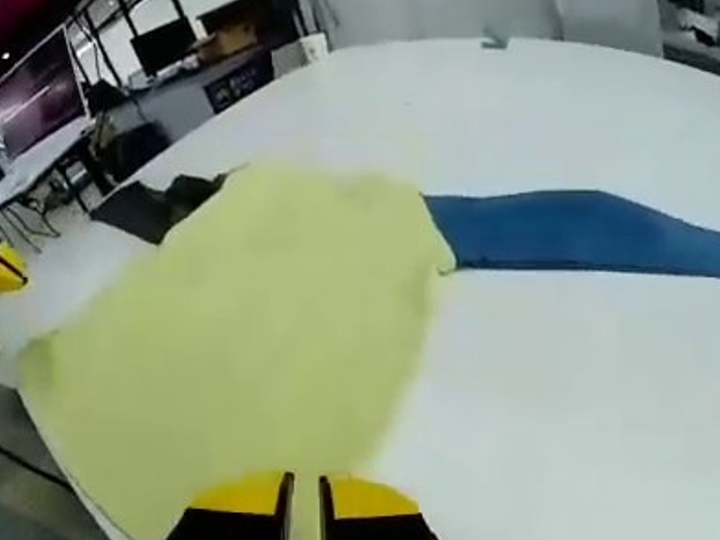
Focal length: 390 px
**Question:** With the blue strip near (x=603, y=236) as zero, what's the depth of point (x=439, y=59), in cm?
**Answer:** 50

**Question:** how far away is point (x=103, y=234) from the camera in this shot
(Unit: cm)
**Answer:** 48

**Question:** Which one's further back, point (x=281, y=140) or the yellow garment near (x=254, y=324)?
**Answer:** point (x=281, y=140)

